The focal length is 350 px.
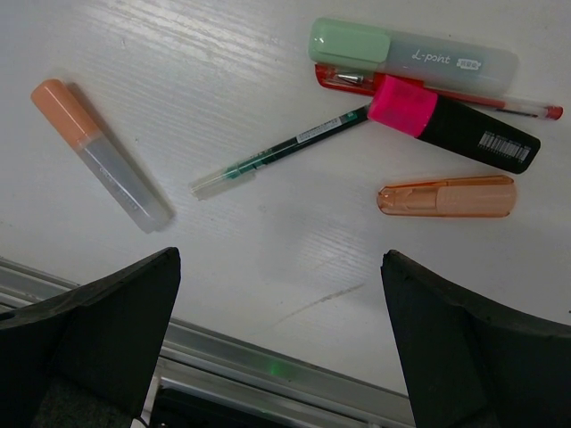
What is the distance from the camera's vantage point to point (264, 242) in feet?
0.848

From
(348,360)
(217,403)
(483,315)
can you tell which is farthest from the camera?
(217,403)

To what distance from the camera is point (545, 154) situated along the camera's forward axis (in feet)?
0.718

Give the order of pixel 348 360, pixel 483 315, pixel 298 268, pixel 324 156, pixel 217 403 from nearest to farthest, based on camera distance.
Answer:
pixel 483 315 < pixel 324 156 < pixel 298 268 < pixel 348 360 < pixel 217 403

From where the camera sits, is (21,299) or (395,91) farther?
(21,299)

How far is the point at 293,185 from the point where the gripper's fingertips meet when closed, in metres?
0.100

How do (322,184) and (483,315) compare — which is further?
(322,184)

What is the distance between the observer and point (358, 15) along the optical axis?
0.204m

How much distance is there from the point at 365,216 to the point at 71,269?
24.0cm

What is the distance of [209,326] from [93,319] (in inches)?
8.53

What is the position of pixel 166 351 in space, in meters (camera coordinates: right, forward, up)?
(-0.111, 0.305, -0.123)

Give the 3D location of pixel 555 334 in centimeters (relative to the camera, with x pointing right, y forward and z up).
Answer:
(4.6, 6.1, -2.2)

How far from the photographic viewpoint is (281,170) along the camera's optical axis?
23.9cm

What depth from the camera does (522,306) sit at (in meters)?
0.255

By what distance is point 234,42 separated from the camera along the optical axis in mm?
216

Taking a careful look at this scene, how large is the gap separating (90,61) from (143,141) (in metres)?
0.060

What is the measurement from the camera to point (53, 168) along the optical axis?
10.08 inches

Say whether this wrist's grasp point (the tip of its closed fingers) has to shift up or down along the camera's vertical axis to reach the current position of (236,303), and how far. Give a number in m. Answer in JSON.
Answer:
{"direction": "down", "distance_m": 0.054}

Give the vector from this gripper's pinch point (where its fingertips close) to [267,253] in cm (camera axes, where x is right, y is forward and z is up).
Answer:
(-1.4, 11.2, -1.2)

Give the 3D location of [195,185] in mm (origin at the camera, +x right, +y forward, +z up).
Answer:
(-69, 249, 18)

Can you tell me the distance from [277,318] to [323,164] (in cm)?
13.0

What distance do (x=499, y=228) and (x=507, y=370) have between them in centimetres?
20.5

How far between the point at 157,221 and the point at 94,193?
0.054 m

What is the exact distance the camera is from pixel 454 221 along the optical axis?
0.784ft

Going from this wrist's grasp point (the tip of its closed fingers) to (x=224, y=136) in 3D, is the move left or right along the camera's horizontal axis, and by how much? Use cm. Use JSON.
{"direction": "left", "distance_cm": 4.1}

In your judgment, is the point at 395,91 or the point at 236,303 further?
the point at 236,303

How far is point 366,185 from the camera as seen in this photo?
0.237 m
